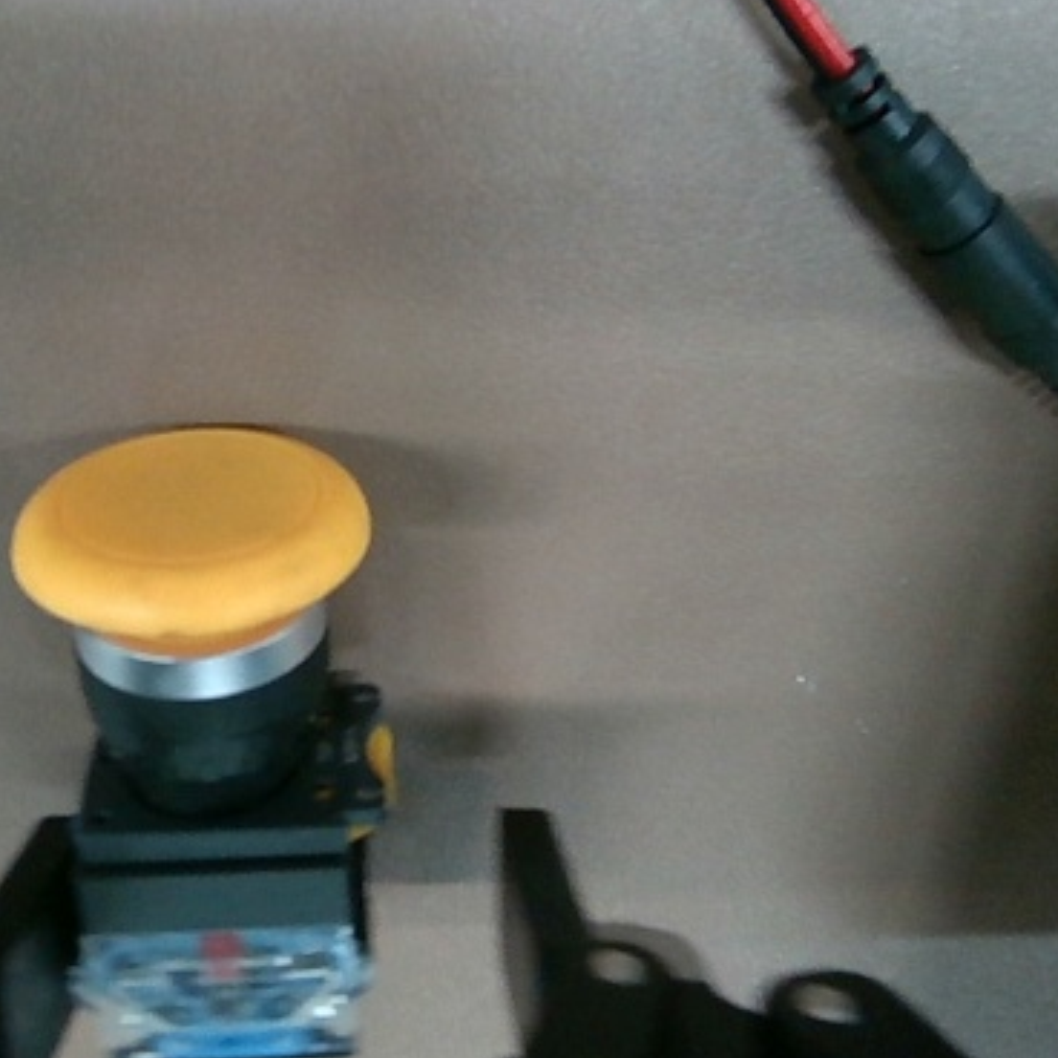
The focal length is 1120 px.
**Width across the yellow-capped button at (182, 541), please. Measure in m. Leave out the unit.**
0.037

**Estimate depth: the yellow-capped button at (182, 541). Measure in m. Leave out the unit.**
0.116

